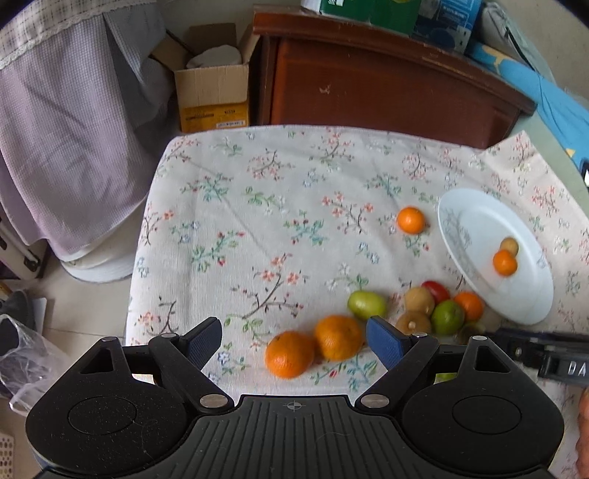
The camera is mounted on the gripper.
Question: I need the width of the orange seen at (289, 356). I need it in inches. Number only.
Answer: 1.2

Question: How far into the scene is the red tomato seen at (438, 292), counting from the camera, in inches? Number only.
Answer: 8.5

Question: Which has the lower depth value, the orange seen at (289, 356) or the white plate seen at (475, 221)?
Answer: orange

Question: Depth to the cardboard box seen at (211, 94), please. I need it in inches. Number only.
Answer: 15.2

